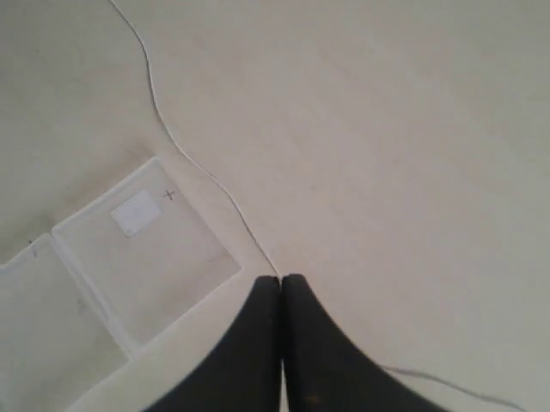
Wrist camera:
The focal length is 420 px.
- real distance the spot at (517, 27) to the case seen at (172, 257) (inches): 14
- spatial distance the spot at (243, 178) to the spot at (70, 191) (inches): 5
- the spot at (299, 89) distance from lens (inches): 14
- the spot at (460, 139) depth from viewpoint (inches): 14
- farther from lens, the spot at (517, 27) or the case seen at (172, 257): spot at (517, 27)
- the spot at (243, 178) distance from viewpoint (inches): 13
- viewer distance to the spot at (369, 116) (inches): 14
- the spot at (70, 191) z-depth (inches): 13
